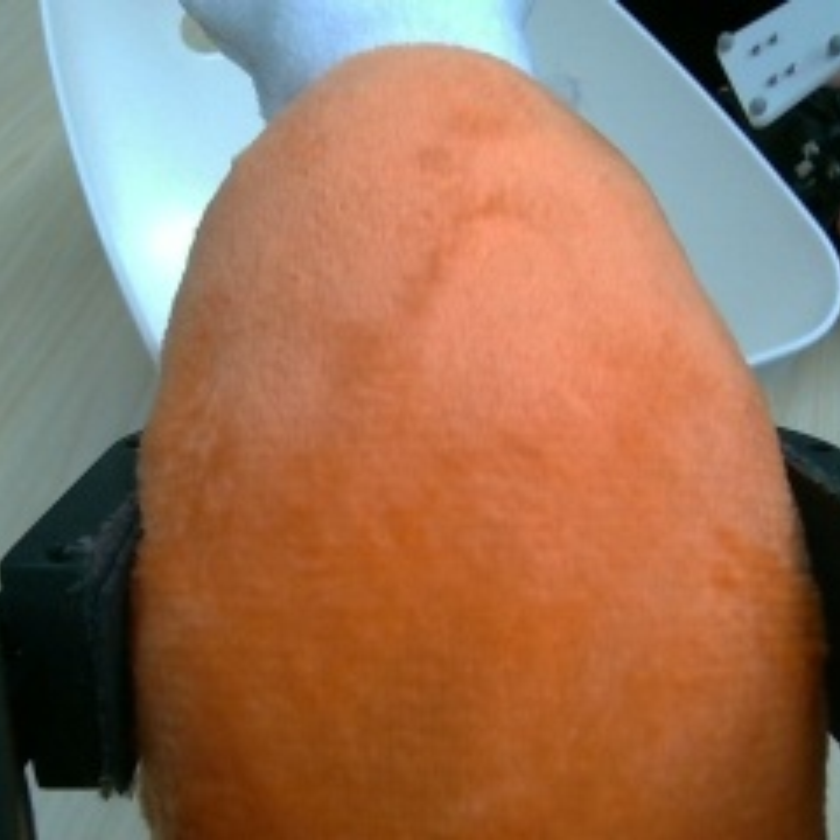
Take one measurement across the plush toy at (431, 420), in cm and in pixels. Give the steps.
Real size ~ 6.0 cm
Endpoints: (152, 420), (768, 420)
Size in the image = 768 - 152 = 616 px
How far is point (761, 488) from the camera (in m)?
0.07
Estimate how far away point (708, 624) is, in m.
0.06
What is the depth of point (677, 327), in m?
0.07
